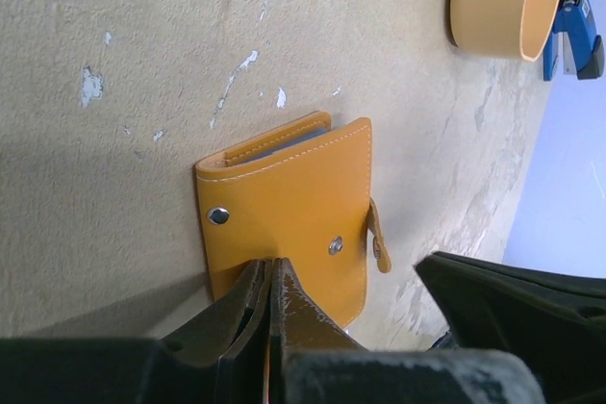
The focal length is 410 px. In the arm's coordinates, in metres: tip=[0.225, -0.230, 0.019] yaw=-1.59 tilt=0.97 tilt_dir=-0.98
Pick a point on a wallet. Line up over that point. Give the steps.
Wallet: at (288, 206)
Going straight down, the gripper lands at: (239, 254)
Offset right in the picture ≈ 0.009 m
Offset up in the picture ≈ 0.022 m
Picture right, in the arm's axes = (cos(yaw), sin(yaw)) = (cos(-1.59), sin(-1.59)) = (-0.019, -1.000)
Picture up, in the arm's axes = (-sin(yaw), cos(yaw)) = (1.000, -0.019)
Move = offset right · picture right + offset up · picture up = 0.009 · (-0.019, -1.000) + 0.022 · (1.000, -0.019) = (0.022, -0.009) m
Goal = tip + move = (0.225, -0.230) + (0.022, -0.009) = (0.247, -0.239) m
Distance to move = √(0.022² + (-0.009)²) = 0.024 m
Lined up already (within 0.02 m)? 0.024 ≥ 0.02, so no
